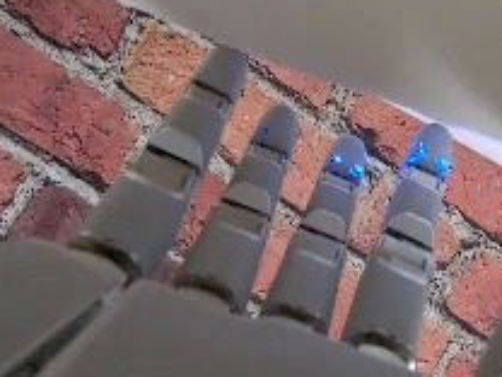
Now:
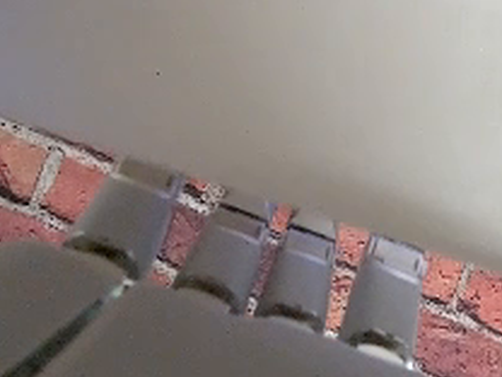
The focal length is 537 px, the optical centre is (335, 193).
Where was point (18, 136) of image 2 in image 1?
out of view
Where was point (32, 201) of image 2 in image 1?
out of view
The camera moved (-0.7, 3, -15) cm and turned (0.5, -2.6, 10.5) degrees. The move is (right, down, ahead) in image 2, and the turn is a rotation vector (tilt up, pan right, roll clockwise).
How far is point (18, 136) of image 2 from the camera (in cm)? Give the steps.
In image 1: out of view, so can't triangulate
Estimated depth ≈ 52.5 cm
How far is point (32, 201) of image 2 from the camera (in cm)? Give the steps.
In image 1: out of view, so can't triangulate
Estimated depth ≈ 53.4 cm
